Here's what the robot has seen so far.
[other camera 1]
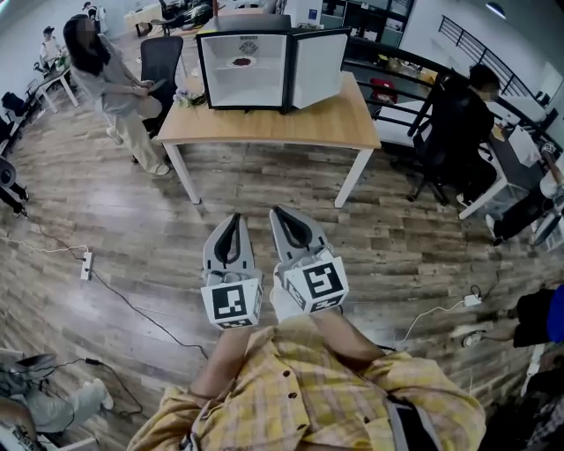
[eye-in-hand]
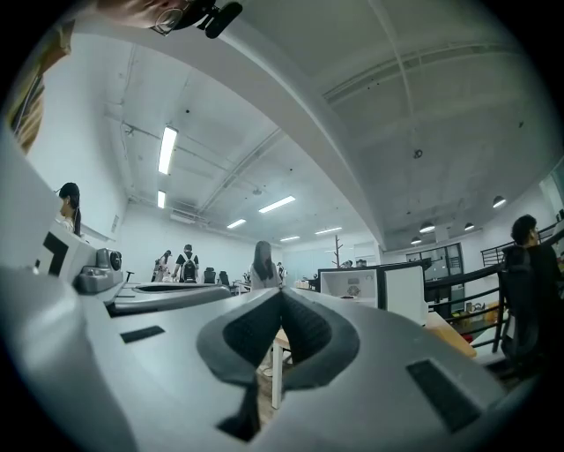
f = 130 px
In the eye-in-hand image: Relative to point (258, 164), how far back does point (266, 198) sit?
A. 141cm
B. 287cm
A. 141cm
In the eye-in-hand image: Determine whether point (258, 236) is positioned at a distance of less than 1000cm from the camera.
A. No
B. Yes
B. Yes
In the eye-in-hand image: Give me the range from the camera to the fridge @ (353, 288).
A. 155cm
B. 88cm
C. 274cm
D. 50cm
B. 88cm
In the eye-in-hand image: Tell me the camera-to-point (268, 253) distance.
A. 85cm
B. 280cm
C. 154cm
C. 154cm
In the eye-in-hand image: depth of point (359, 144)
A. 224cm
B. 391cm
A. 224cm
